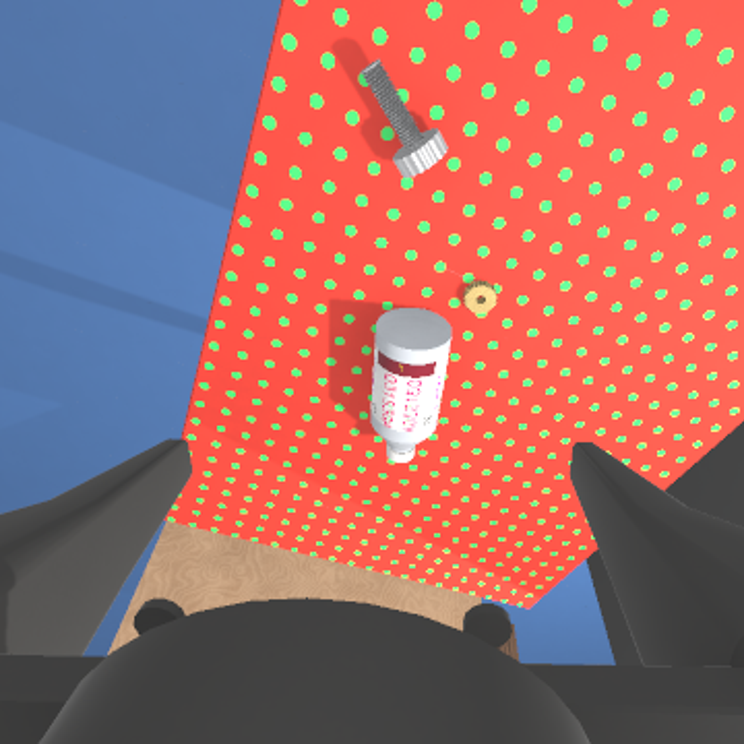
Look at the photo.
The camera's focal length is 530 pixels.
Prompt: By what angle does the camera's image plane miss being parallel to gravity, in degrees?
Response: 51

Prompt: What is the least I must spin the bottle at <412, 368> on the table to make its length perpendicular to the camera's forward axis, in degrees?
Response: 87

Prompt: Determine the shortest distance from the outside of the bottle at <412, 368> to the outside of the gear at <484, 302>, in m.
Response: 0.021

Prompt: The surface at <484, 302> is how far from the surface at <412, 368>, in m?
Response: 0.091

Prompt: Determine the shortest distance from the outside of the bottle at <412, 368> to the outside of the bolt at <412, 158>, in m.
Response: 0.124

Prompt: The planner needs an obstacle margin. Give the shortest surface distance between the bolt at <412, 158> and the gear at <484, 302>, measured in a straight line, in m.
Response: 0.116

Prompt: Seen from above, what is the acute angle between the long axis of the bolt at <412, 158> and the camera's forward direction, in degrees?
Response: 39

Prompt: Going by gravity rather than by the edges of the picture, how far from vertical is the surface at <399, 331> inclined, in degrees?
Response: 0

